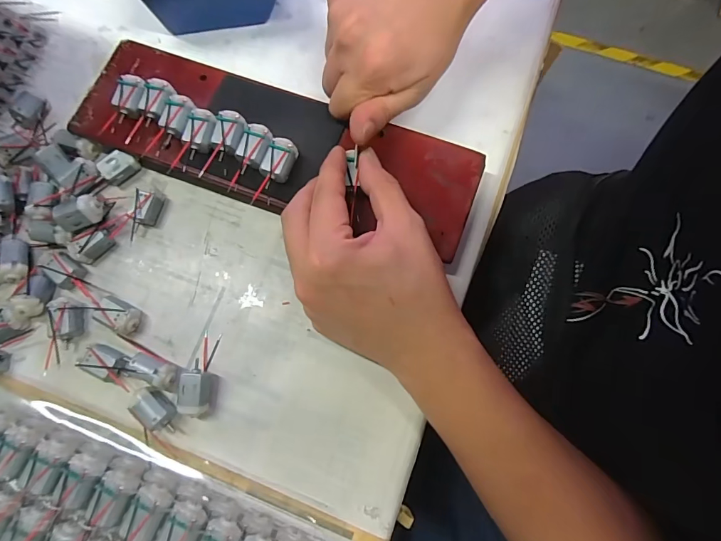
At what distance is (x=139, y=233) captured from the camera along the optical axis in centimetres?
29.5

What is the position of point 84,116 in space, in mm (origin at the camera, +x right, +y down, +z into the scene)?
(-203, -113, 290)

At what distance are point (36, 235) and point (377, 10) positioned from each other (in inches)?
10.87

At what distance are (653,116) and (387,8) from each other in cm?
131.8

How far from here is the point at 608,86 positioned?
1.229 m

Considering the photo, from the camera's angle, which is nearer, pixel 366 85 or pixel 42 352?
pixel 366 85

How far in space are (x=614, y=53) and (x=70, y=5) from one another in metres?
1.431

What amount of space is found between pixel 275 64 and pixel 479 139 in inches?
7.00

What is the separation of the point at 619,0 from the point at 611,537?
1.728 metres

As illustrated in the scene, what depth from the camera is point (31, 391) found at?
0.878 ft

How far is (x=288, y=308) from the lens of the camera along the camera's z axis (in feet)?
0.928

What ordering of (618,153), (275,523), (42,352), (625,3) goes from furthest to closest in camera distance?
(625,3)
(618,153)
(42,352)
(275,523)

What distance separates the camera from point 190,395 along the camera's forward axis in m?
0.250

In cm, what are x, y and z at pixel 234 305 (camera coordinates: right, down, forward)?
(-8.9, 2.4, 28.3)

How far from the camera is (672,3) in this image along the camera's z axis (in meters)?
1.339

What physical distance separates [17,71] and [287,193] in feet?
0.828

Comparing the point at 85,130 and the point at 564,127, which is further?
the point at 564,127

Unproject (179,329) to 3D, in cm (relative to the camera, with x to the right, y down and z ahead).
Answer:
(-12.7, 4.2, 27.9)

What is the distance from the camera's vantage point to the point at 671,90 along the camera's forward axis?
1.206 metres

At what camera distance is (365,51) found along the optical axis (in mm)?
237

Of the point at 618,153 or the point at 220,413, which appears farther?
the point at 618,153

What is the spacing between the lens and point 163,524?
0.220m

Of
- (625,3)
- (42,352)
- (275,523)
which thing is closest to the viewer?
(275,523)
